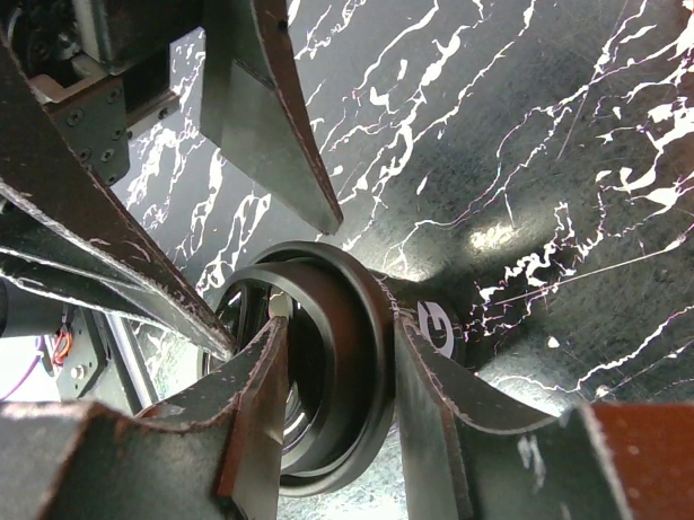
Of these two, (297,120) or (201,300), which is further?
(297,120)

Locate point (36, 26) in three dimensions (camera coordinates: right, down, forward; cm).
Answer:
(-8.5, -6.4, 12.1)

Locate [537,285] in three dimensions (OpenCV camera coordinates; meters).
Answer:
(0.087, 0.012, 0.201)

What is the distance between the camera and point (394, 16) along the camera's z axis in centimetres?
25.6

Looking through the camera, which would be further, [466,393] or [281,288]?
[281,288]

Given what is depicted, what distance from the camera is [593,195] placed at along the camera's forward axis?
190mm

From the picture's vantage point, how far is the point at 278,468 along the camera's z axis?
0.11 metres

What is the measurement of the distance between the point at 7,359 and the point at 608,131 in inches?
28.75

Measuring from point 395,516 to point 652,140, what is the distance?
0.22 meters

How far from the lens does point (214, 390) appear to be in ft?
0.28

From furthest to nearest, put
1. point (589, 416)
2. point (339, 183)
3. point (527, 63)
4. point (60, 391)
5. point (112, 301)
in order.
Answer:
point (60, 391) > point (339, 183) > point (527, 63) > point (112, 301) > point (589, 416)

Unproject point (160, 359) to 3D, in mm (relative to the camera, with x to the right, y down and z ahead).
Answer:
(-161, 86, 379)

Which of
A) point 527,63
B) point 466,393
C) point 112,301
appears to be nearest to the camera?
point 466,393

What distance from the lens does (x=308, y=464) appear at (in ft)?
0.44

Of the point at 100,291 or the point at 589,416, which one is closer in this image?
the point at 589,416

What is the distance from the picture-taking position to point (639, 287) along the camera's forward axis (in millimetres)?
178

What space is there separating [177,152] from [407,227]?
0.24m

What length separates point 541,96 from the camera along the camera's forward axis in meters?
0.20

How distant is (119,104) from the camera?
14.7 cm

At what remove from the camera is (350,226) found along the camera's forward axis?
0.27 metres

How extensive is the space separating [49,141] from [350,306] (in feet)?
0.29

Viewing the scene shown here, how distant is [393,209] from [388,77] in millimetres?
77

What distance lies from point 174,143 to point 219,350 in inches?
11.37
